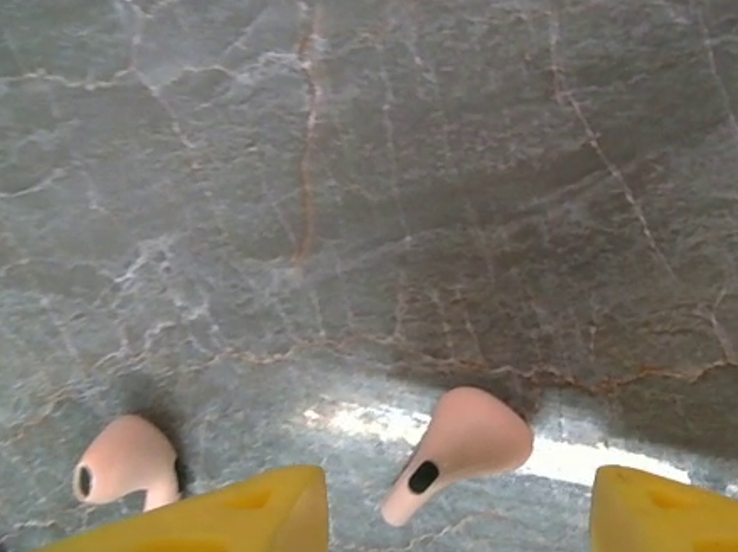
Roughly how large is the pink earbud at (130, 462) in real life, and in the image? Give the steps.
Actual size ≈ 1.6 cm
Endpoints: (80, 462), (174, 462)
Apparent size = 174 - 80 = 94 px
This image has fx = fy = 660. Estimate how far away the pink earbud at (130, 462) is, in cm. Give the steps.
Distance = focal length * actual size / apparent size = 660 * 1.6 / 94 = 11.2 cm
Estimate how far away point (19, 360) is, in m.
0.133
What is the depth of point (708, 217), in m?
0.094
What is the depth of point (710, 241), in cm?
9.5
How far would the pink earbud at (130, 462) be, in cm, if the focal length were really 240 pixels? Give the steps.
Distance = focal length * actual size / apparent size = 240 * 1.6 / 94 = 4.1 cm
